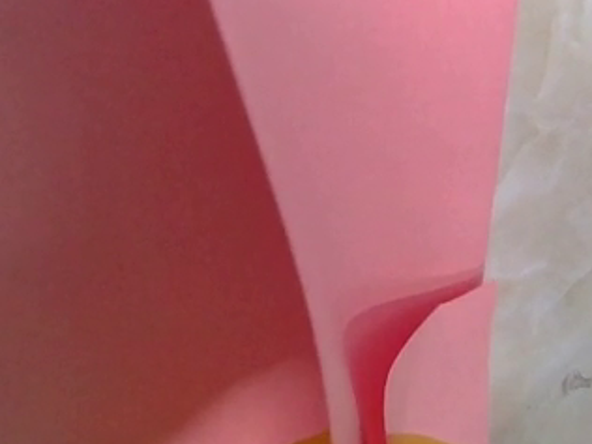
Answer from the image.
The distance from the camera to the pink paper seen at [25, 115] is 3 inches.
As for pixel [17, 422] and pixel [482, 32], the farther away is pixel [482, 32].
Of pixel [40, 74] and pixel [276, 411], the one sitting further away is pixel [276, 411].
In terms of distance to the camera, between pixel [527, 356] and pixel [208, 195] the larger belongs to pixel [527, 356].
